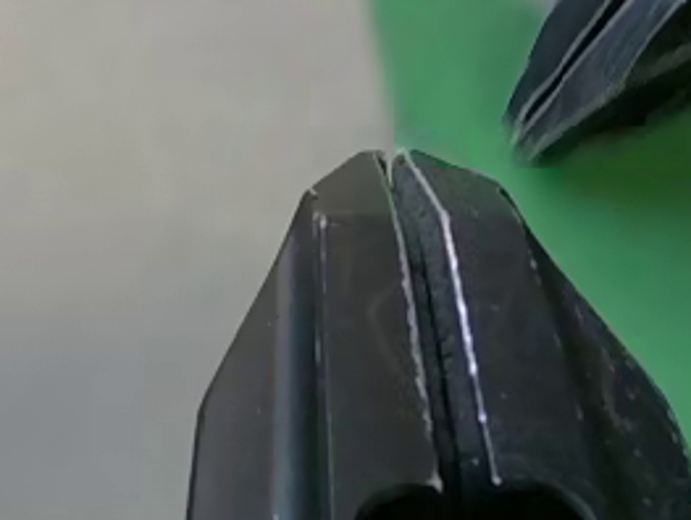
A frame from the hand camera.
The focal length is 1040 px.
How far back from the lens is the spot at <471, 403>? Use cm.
6.4
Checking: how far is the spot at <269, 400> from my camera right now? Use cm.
6.4
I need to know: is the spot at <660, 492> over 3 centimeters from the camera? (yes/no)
Yes
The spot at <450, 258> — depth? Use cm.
7.1
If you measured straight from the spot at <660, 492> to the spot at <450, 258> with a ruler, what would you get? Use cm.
1.9
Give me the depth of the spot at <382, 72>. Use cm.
14.7
